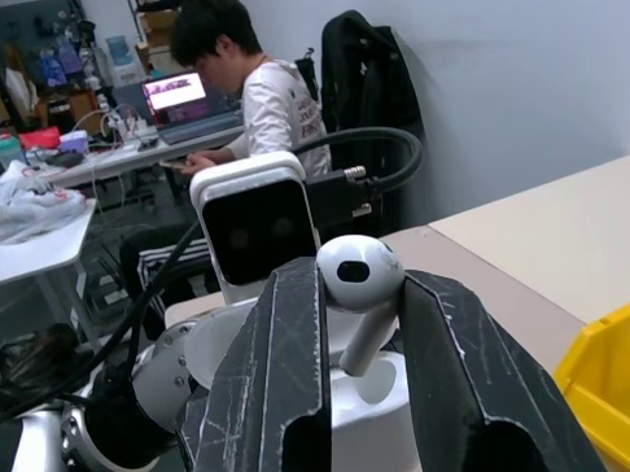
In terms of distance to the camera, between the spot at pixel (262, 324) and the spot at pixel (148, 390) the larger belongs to the spot at pixel (148, 390).
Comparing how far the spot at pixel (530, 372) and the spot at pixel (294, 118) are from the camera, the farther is the spot at pixel (294, 118).
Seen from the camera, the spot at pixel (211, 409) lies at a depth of 60 mm.
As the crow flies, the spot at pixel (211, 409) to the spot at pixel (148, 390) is 241 mm.
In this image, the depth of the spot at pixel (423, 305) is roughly 83 mm.
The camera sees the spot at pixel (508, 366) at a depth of 66 mm.
